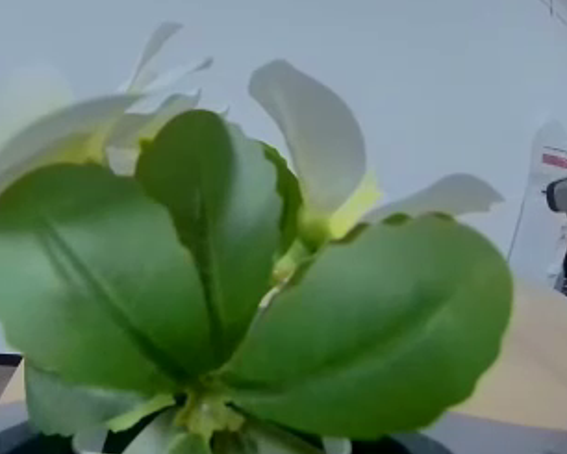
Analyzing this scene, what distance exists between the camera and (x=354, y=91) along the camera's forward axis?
3.362 feet

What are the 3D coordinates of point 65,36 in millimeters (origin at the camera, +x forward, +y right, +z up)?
(618, -621, 631)

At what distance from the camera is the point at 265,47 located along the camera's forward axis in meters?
0.87

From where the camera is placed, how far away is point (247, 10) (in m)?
0.81

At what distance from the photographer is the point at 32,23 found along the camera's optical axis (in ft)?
1.83

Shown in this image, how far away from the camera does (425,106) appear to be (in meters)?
1.16

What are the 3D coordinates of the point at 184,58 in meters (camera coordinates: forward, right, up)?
(0.788, -0.281, 0.543)

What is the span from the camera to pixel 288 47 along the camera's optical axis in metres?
0.90

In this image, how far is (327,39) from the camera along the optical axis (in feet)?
3.06

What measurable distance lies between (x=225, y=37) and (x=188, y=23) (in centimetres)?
12.6

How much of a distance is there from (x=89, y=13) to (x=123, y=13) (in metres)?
0.11

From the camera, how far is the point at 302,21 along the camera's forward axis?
886 mm

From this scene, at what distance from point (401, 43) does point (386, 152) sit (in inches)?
17.37

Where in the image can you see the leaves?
(223, 343)
